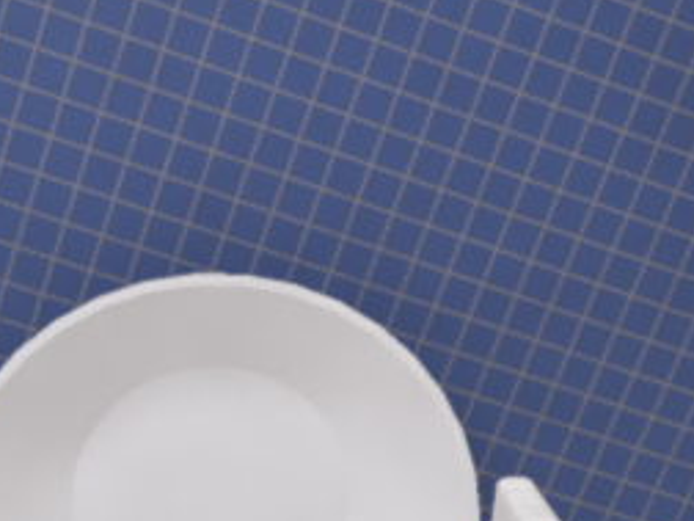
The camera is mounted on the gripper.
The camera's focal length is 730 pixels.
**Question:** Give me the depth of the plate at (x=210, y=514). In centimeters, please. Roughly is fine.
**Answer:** 24 centimeters.

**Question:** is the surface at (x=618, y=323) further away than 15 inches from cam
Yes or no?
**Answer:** No.

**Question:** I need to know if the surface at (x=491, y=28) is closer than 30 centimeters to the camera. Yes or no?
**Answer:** Yes.

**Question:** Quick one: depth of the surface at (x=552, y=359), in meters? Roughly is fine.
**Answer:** 0.25 meters.

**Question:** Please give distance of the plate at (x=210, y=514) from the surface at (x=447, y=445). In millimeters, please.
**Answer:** 79 millimeters.

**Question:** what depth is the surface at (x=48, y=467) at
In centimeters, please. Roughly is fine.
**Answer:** 22 centimeters.

